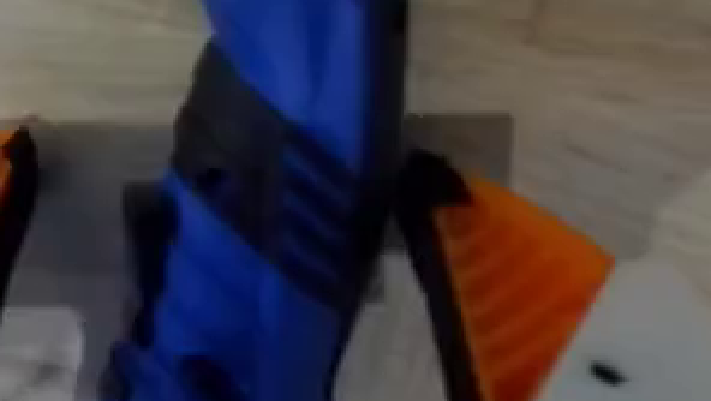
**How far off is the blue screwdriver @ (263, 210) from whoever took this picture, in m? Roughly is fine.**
Around 0.17 meters

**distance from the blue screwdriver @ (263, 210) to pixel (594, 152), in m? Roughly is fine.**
Around 0.09 meters

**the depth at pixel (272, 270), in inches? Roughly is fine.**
Around 7 inches

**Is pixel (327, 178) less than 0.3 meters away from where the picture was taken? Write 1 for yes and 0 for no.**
1

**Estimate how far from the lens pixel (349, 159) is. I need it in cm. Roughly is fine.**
Around 17 centimeters

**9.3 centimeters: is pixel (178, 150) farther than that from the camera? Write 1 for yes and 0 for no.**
1

